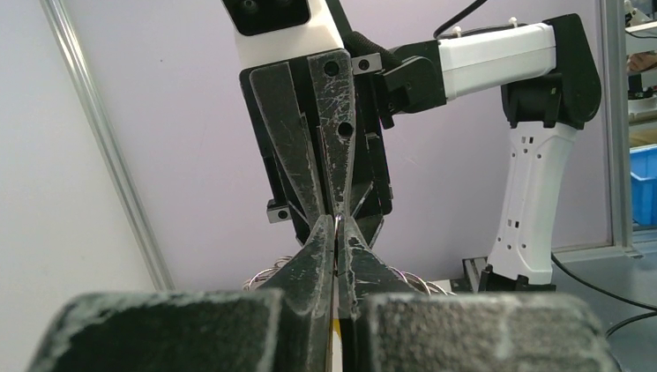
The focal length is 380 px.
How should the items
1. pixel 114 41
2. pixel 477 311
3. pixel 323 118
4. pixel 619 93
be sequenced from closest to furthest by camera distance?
pixel 477 311, pixel 323 118, pixel 619 93, pixel 114 41

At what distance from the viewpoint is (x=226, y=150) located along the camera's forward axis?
0.84 m

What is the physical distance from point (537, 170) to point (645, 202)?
502 millimetres

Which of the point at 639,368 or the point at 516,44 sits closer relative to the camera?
the point at 516,44

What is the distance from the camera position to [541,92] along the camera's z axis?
418 millimetres

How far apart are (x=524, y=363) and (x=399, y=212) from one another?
792mm

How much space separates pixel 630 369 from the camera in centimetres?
46.5

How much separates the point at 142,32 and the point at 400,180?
620 mm

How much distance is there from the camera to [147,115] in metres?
0.85

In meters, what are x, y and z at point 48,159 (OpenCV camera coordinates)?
(-0.535, -0.052, 0.739)

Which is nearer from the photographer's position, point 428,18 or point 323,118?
point 323,118

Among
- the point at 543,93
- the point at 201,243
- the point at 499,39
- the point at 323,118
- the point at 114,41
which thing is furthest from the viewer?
the point at 201,243

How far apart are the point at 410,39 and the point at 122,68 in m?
0.61

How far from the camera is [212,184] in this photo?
87.2 cm

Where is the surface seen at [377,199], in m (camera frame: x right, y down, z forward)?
(0.029, 0.008, 0.223)

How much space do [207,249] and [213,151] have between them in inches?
9.58

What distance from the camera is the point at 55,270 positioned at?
718mm

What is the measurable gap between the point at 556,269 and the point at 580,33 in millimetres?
477

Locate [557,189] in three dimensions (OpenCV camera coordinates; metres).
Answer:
(0.272, 0.005, 0.438)

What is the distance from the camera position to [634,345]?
19.57 inches

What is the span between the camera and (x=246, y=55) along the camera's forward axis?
0.649 feet

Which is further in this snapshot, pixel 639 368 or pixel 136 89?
pixel 136 89

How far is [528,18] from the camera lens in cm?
65.5
